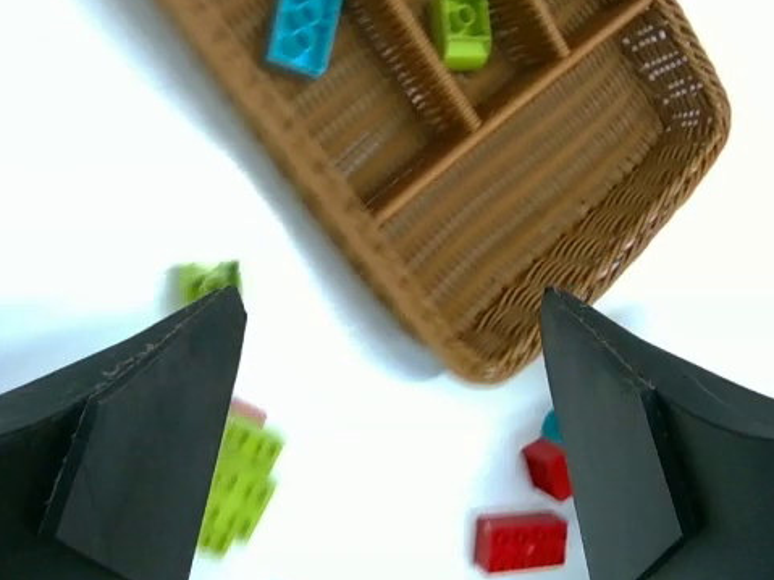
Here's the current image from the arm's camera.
the red brick seen at x=521, y=542 left or right of hand: right
